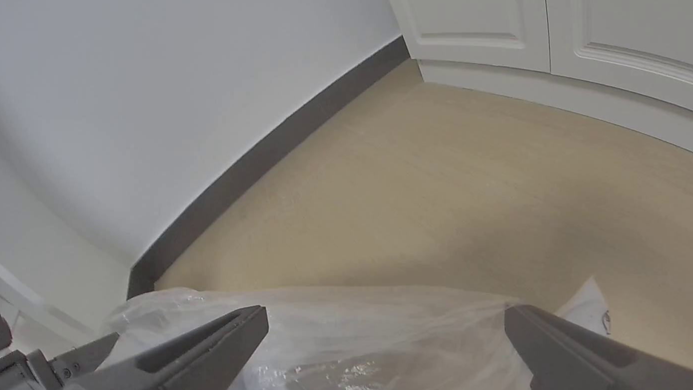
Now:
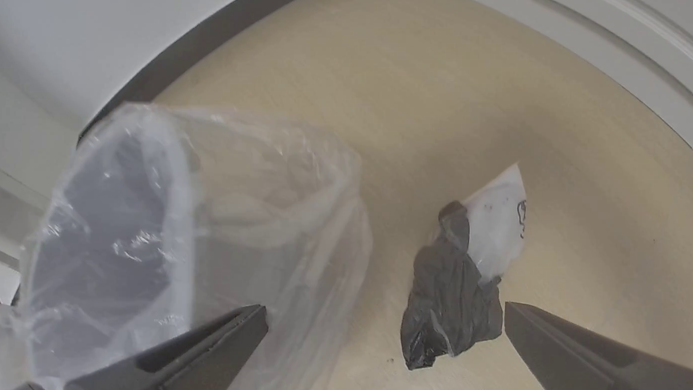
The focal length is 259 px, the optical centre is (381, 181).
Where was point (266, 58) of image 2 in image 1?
[308, 190]
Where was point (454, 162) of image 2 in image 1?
[524, 276]
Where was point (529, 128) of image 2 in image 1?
[586, 217]
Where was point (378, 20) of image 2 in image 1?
[409, 135]
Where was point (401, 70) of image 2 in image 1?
[446, 186]
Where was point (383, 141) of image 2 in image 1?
[448, 267]
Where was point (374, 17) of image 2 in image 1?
[403, 133]
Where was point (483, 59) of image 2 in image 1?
[520, 155]
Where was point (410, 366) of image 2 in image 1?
out of view
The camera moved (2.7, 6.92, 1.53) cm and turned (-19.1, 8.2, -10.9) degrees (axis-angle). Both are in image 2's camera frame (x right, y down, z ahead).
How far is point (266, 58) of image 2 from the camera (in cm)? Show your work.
In image 1: (308, 190)
Lens distortion: too large to triangulate
Estimated depth ≈ 54.2 cm
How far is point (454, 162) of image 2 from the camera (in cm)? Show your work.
In image 1: (524, 276)
Lens distortion: too large to triangulate
Estimated depth ≈ 34.5 cm
